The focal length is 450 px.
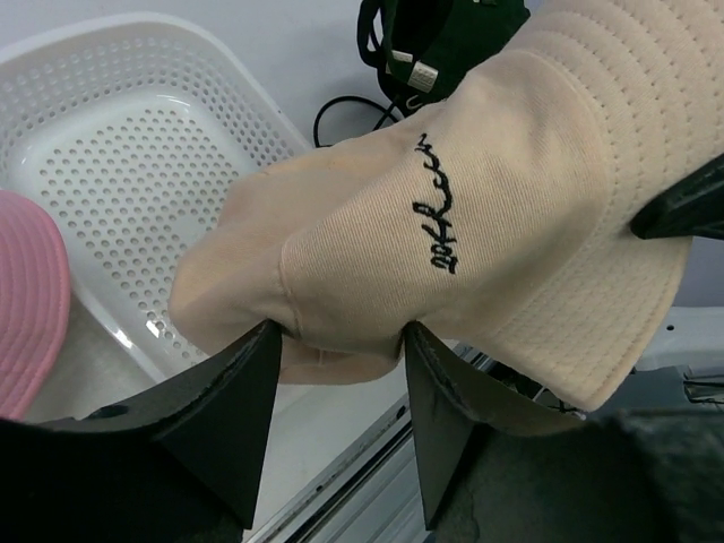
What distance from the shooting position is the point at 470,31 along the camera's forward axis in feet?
1.17

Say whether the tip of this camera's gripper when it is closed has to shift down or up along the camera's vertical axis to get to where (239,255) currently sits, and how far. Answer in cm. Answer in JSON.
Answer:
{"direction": "up", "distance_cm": 2.4}

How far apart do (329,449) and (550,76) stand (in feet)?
1.34

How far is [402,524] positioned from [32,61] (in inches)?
21.19

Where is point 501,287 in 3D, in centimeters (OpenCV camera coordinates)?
(4.5, 0.4, 14.2)

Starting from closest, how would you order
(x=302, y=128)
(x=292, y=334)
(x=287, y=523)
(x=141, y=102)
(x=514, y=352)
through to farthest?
(x=292, y=334), (x=514, y=352), (x=287, y=523), (x=141, y=102), (x=302, y=128)

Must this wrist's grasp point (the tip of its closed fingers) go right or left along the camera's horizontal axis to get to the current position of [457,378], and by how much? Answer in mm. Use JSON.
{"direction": "right", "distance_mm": 25}

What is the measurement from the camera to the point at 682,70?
11.1cm

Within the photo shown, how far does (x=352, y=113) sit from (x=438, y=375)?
1.786 feet

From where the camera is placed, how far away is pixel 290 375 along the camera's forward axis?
0.542 feet

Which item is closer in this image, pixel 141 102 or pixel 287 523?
pixel 287 523

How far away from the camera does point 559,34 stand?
0.12 m

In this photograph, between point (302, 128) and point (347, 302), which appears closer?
point (347, 302)

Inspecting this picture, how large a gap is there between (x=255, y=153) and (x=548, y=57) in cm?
40.0

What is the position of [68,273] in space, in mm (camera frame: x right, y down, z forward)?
(-189, -2, 286)

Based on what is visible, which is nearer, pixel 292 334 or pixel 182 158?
pixel 292 334

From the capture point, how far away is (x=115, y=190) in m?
0.42

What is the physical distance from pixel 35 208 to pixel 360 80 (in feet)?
1.46

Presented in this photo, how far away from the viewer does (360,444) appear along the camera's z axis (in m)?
0.46

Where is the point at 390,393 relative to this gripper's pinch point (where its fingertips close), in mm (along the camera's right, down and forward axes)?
(40, 113, 347)

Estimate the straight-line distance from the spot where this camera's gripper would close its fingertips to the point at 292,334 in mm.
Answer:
18

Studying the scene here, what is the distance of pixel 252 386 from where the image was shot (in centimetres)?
10.9

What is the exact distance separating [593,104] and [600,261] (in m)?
0.05

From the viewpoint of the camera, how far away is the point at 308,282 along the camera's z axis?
0.13 meters

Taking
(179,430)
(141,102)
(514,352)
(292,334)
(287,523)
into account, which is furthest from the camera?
(141,102)

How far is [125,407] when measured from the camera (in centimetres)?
7.7

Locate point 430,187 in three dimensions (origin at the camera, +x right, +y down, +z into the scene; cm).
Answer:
(1.9, -2.4, 12.1)
